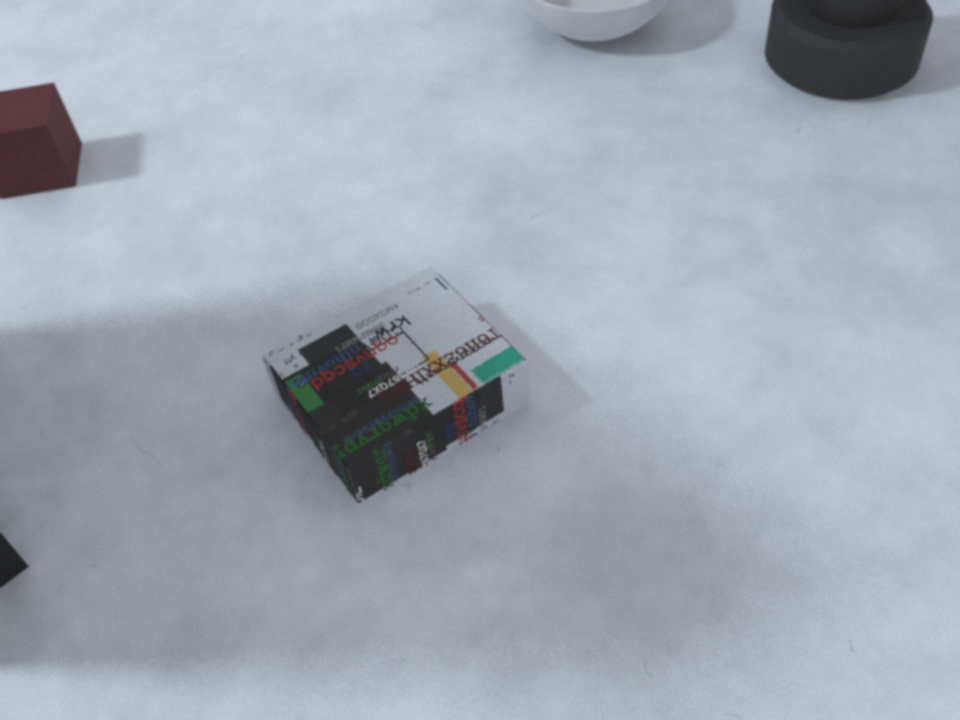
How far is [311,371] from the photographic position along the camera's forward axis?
40.5 centimetres

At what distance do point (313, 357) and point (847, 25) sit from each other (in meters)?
0.337

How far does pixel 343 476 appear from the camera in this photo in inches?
15.31

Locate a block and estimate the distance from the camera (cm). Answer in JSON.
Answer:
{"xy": [36, 142], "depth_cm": 51.9}

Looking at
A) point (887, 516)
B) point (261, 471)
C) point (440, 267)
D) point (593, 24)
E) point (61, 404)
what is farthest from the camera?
point (593, 24)

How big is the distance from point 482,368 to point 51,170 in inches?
11.31

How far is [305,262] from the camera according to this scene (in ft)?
1.606

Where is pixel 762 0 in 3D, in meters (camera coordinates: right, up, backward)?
(0.175, 0.223, -0.615)

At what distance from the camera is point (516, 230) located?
1.618 feet

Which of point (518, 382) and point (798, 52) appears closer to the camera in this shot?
point (518, 382)

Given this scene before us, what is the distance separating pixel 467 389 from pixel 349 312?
6.9 centimetres

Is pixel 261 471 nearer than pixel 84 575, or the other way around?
pixel 84 575

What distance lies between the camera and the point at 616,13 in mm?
557

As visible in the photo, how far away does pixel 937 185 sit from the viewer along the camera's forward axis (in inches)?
19.34

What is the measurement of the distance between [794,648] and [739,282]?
0.586 ft

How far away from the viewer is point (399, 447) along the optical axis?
1.260ft

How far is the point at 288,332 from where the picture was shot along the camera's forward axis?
1.506 feet

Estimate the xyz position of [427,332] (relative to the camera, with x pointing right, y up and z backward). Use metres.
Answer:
(-0.022, 0.011, -0.414)
